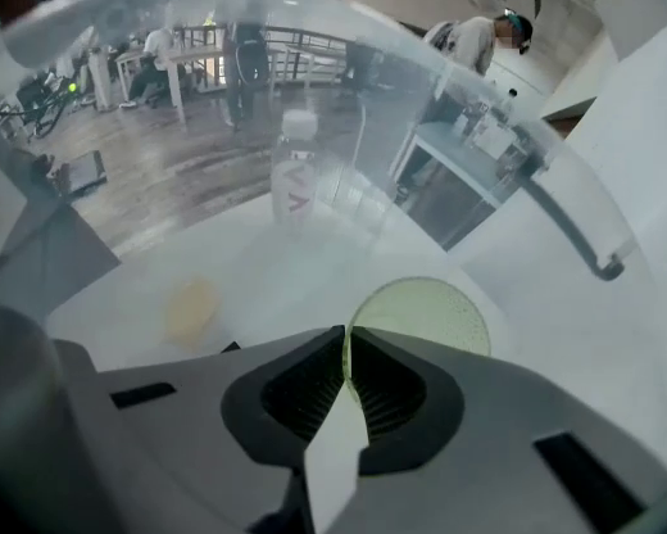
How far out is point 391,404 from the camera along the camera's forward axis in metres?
0.082

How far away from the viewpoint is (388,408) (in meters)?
0.084

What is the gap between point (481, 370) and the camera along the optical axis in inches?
2.55

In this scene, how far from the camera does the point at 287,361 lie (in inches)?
3.14

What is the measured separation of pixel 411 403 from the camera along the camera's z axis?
0.072 metres

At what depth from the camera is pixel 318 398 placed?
0.310 ft

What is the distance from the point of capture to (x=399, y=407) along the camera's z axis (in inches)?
3.05

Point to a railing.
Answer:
[308,44]

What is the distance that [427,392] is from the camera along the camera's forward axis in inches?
2.56
